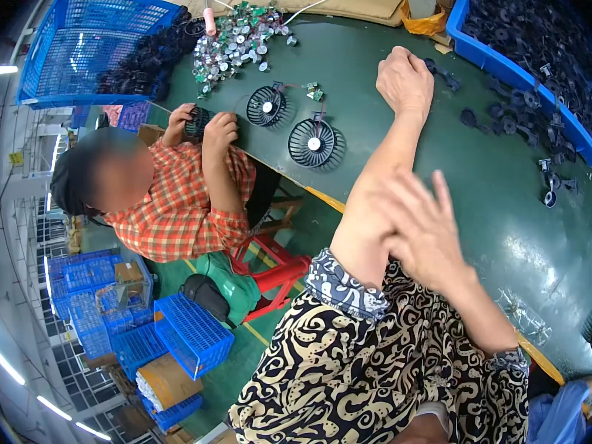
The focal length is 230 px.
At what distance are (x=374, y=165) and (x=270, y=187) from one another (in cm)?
67.2

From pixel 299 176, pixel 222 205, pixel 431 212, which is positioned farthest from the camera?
pixel 222 205

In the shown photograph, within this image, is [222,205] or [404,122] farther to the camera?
[222,205]

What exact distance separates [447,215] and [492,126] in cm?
18.2

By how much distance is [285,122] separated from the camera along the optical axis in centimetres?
43.4

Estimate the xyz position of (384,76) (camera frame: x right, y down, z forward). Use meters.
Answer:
(0.134, -0.225, 0.277)

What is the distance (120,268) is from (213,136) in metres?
2.54

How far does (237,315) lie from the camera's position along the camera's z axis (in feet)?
2.84

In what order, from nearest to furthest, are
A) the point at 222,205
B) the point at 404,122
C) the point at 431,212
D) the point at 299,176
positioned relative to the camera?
1. the point at 431,212
2. the point at 404,122
3. the point at 299,176
4. the point at 222,205

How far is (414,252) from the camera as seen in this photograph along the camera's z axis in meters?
0.24

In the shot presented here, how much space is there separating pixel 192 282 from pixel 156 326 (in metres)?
1.29

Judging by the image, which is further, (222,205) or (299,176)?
(222,205)

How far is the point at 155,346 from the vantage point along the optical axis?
2043mm

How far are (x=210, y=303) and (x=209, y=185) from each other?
1.882 ft

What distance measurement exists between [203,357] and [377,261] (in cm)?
171.7

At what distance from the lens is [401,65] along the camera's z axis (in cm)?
24.7

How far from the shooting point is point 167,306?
5.230 feet

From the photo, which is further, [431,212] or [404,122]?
[404,122]

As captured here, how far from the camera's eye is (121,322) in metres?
1.98

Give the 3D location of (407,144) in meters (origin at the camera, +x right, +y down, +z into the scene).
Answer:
(0.143, -0.101, 0.256)

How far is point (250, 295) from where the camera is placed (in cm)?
87.2

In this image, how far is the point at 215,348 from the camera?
1434 millimetres

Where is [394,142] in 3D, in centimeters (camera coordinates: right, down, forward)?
(12.5, -10.2, 26.0)
